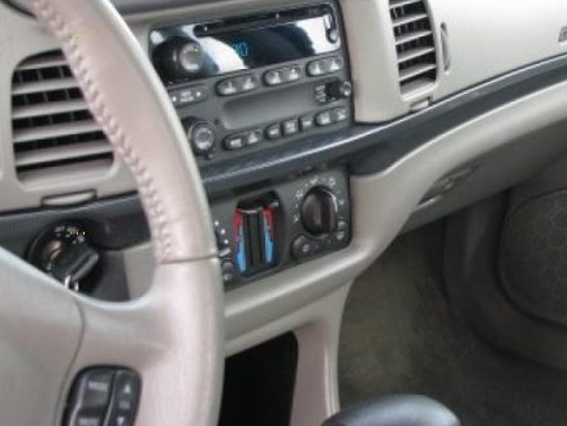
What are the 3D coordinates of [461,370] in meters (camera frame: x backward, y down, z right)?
(-2.34, 0.33, 0.37)

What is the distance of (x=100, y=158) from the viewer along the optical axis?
1.13 metres

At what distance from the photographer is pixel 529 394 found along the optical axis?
7.63 ft

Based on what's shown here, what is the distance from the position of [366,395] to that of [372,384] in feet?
0.11

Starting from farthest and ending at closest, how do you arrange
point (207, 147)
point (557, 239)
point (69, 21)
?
point (557, 239) → point (207, 147) → point (69, 21)

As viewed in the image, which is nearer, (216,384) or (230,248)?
(216,384)

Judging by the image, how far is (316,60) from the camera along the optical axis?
142cm

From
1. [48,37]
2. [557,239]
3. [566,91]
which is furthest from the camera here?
[557,239]

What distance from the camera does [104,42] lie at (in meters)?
0.75

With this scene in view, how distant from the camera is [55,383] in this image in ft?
2.64

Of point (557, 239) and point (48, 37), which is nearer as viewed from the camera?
point (48, 37)

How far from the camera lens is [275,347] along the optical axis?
1639 millimetres

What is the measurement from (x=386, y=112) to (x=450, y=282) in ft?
3.38

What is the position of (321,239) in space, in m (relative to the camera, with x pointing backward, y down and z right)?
(-1.47, 0.03, 0.05)

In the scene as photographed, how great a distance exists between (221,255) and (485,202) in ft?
4.05

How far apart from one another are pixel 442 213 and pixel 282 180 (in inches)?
28.4

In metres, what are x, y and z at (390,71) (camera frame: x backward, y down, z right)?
(-1.49, -0.19, 0.14)

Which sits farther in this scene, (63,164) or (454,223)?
(454,223)

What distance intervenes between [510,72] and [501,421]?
2.63ft

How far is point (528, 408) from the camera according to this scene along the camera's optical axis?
2.28m

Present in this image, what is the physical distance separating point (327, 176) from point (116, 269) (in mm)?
384

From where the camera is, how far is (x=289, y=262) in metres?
1.43

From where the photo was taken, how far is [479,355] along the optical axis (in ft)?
7.91
